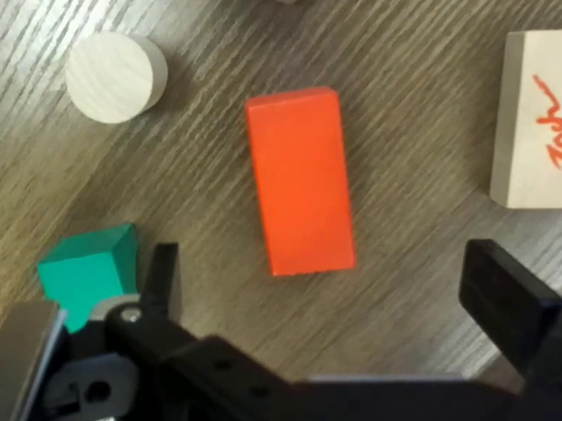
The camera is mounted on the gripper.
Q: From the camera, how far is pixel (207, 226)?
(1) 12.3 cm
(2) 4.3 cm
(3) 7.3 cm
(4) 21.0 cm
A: 4
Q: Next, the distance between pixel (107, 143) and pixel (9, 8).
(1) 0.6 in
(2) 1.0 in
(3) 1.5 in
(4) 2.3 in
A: 4
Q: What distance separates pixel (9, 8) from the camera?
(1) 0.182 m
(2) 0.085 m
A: 1
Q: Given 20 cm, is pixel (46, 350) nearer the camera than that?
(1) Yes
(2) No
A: 1
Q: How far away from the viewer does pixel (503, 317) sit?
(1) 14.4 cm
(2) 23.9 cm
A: 1
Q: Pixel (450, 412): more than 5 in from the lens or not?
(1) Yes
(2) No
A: 2
